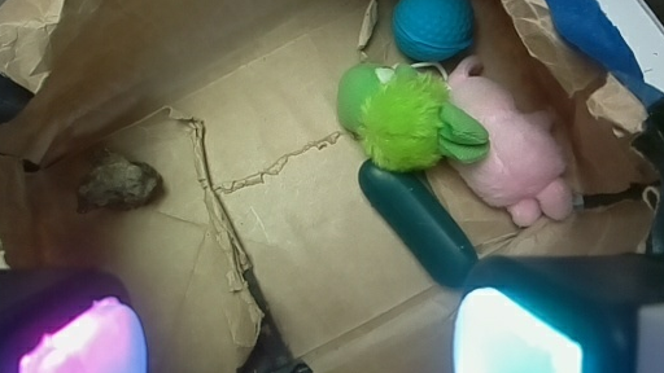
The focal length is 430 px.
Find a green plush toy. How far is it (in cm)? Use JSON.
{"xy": [403, 119], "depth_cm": 18.0}
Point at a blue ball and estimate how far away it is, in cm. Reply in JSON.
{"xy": [432, 16], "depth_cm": 20.4}
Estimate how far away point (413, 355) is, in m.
0.201
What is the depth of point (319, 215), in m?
0.222
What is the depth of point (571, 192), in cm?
18.4
